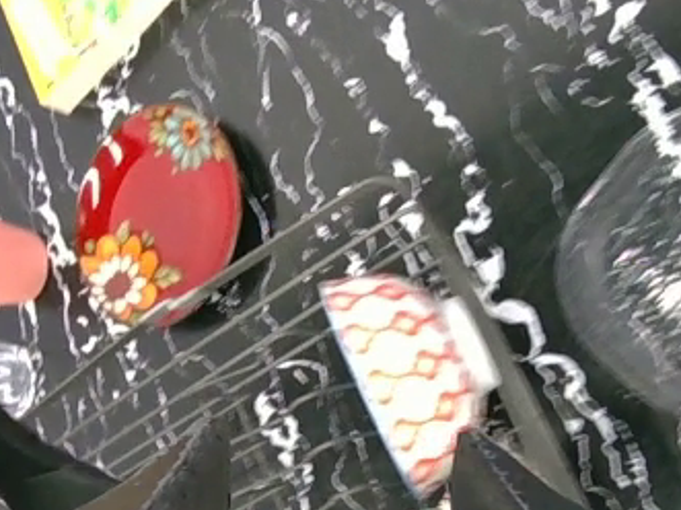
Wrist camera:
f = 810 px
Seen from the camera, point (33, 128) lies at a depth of 0.69 meters.
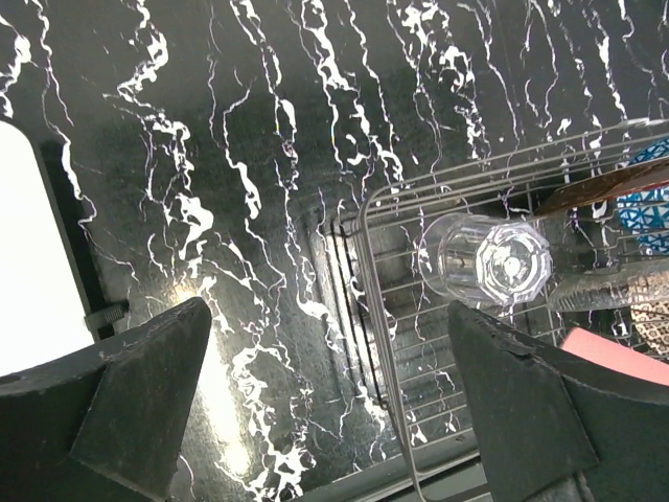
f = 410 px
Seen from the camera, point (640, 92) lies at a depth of 0.47 meters.
